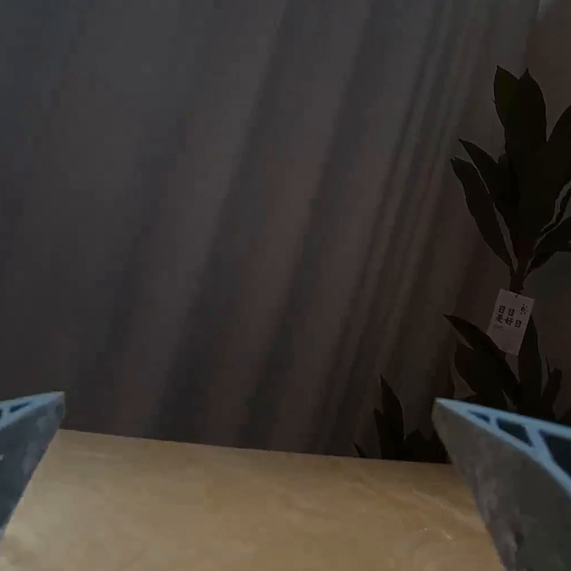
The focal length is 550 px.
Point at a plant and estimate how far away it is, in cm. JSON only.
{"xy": [521, 192], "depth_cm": 108.8}
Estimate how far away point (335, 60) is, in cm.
116.7
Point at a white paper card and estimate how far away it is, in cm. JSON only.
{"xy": [510, 312], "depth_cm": 115.0}
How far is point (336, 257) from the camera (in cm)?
123.1
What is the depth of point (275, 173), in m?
1.130
